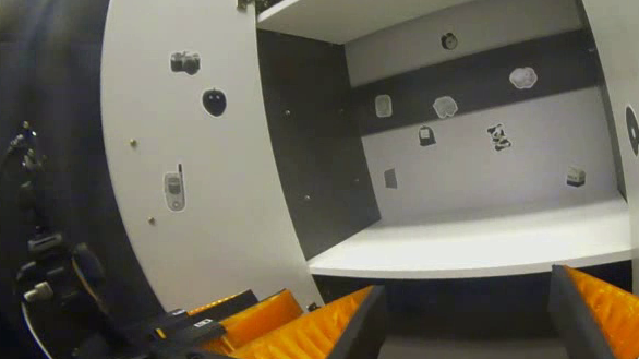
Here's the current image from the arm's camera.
1. I'm trying to figure out if the surface at [544, 99] or the surface at [334, 39] is closer to the camera. Which? Format: JSON
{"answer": "surface at [544, 99]"}
2. I want to know how far the surface at [499, 201] is from the camera. Give it in mm. Format: JSON
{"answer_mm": 616}
3. Is the gap between the camera and the surface at [543, 127] smaller than 220 millimetres? Format: JSON
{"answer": false}
